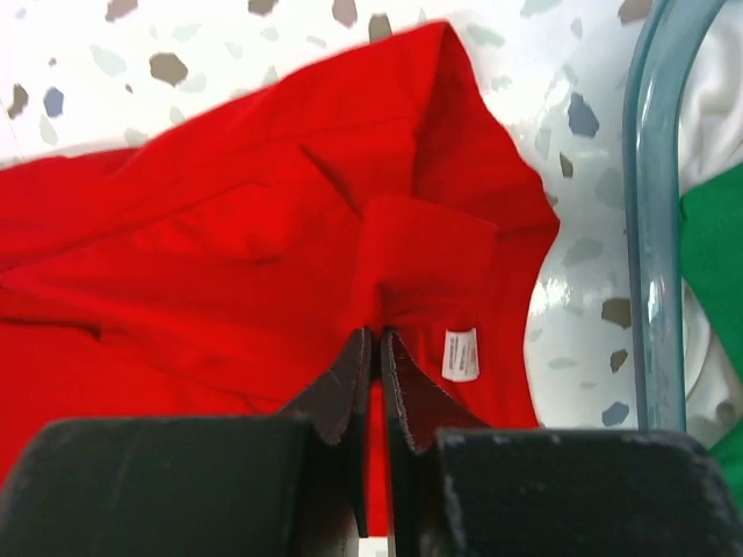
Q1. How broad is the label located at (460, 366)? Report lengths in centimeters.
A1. 1.7 centimeters

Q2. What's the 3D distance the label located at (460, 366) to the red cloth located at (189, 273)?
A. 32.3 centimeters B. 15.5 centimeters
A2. B

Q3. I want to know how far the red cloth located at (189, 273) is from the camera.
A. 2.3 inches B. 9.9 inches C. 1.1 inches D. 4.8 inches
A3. B

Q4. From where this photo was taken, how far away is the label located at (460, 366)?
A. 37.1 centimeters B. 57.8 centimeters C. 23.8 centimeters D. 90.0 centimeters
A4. C

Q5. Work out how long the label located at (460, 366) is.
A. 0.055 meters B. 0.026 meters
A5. B

